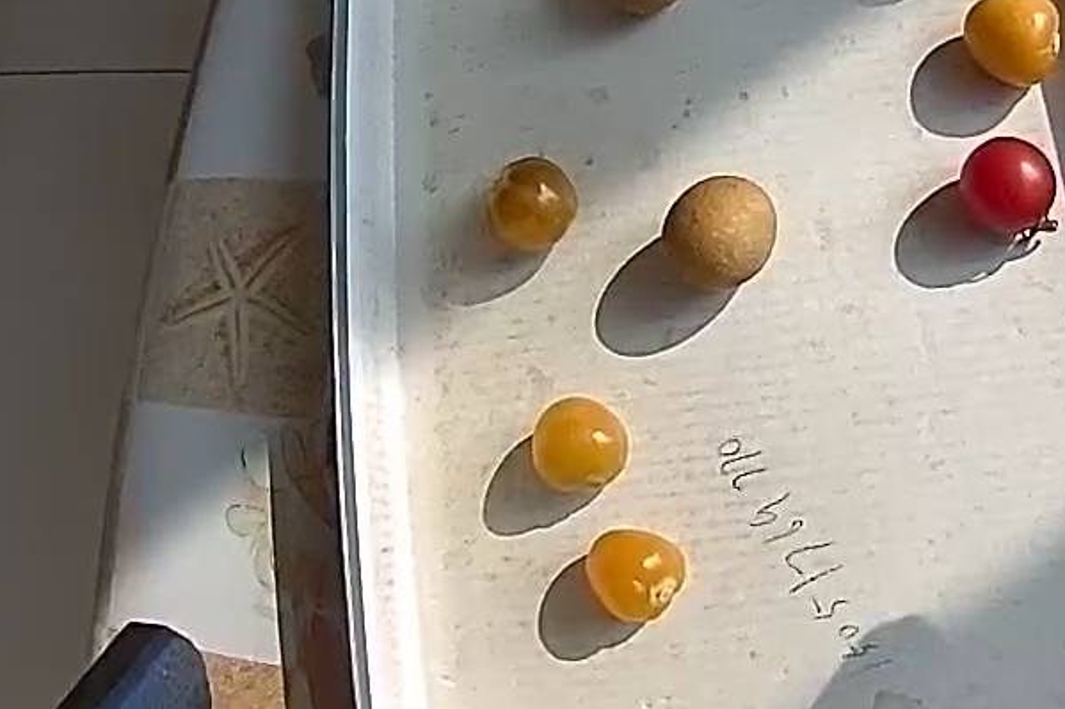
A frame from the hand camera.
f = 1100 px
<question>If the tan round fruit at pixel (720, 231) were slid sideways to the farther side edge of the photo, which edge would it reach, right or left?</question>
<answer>left</answer>
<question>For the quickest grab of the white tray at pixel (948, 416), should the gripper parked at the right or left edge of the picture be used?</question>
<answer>right</answer>
